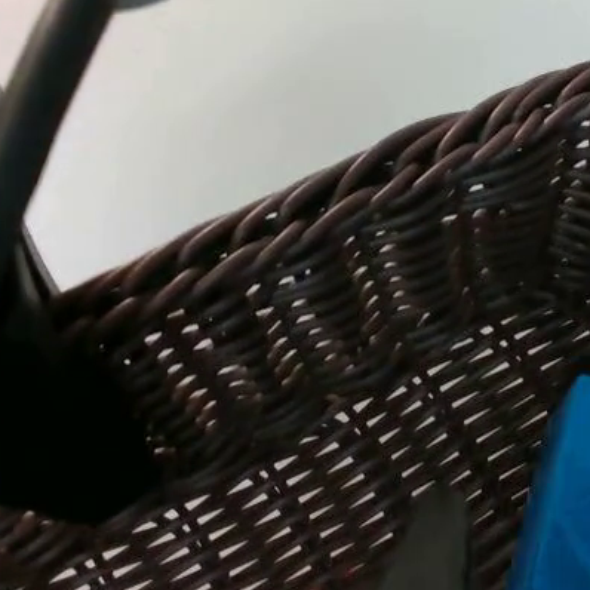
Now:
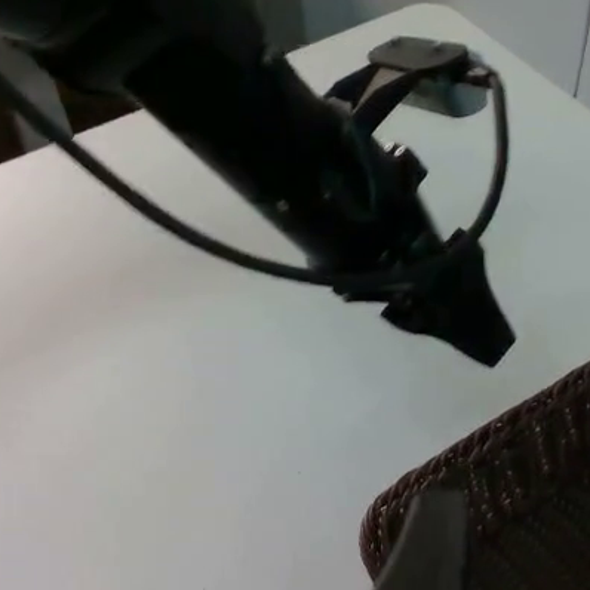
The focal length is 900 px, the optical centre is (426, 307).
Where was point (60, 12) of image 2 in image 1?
out of view
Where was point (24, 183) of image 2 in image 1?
out of view
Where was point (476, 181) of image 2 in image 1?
out of view
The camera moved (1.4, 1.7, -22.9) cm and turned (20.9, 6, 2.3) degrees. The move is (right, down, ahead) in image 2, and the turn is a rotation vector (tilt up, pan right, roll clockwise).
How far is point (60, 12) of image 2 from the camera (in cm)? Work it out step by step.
Same point in image 1: out of view, so can't triangulate
Depth ≈ 30.9 cm
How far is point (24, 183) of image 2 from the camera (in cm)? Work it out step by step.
Same point in image 1: out of view, so can't triangulate
Depth ≈ 74.7 cm
